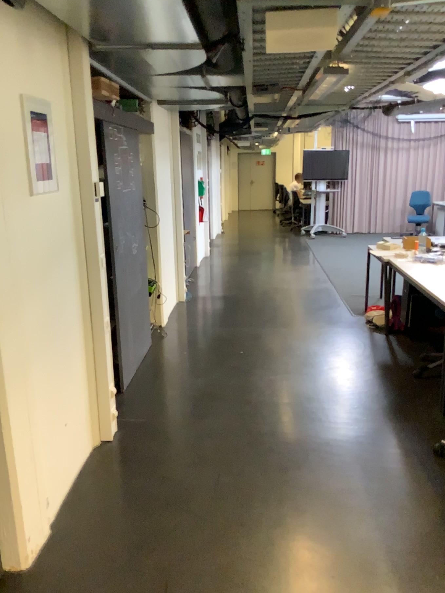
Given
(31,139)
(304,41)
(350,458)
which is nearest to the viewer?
(304,41)

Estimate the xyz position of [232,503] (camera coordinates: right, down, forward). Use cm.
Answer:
(5, 100, 252)

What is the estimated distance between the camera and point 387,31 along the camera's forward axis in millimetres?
2236

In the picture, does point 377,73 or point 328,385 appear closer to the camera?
point 377,73

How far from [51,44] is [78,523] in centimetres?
221

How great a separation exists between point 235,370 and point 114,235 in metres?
1.42

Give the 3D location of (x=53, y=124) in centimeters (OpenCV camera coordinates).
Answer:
(-79, -80, 240)

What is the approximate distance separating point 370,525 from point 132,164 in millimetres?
2812

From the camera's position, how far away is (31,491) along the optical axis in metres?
2.17

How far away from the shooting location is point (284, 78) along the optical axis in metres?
3.19

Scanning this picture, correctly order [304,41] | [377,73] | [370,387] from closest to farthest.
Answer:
1. [304,41]
2. [377,73]
3. [370,387]

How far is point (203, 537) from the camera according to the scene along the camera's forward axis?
7.51 ft

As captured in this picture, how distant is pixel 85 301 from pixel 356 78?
2250 mm

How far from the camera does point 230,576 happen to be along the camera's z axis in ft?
6.81

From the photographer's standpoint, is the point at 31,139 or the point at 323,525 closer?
the point at 31,139

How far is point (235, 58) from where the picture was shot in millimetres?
2926

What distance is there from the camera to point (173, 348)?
4.64 meters

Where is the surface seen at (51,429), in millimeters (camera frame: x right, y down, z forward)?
(-780, 606, 2375)

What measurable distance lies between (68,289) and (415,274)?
104 inches

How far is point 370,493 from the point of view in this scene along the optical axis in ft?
8.44

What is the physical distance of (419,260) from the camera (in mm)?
4597

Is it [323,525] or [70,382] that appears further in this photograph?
[70,382]

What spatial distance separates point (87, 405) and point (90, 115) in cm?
158
